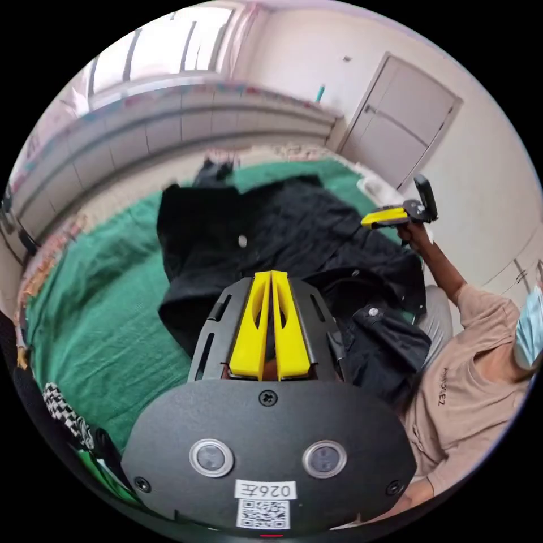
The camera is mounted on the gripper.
1. Give the depth of the spot at pixel (248,192) relative to the camera. Give it in centimetres. No need to be exact. Don't use digits.
Forty-eight centimetres
2. What's the depth to the spot at pixel (205,268)? Give it in centimetres. No need to be exact. Don't use digits.
Thirty-four centimetres
3. How do the spot at pixel (338,412) and the spot at pixel (266,254) compare, which is closer to the camera?
The spot at pixel (338,412)
4. Distance from camera to the spot at pixel (228,211): does it exceed 30 centimetres? Yes or no?
Yes
5. Measure the straight-line distance from the spot at pixel (338,412) to the spot at pixel (205,268). Give it in centimetres. No need to be exact. Don't use digits.
Thirty-five centimetres
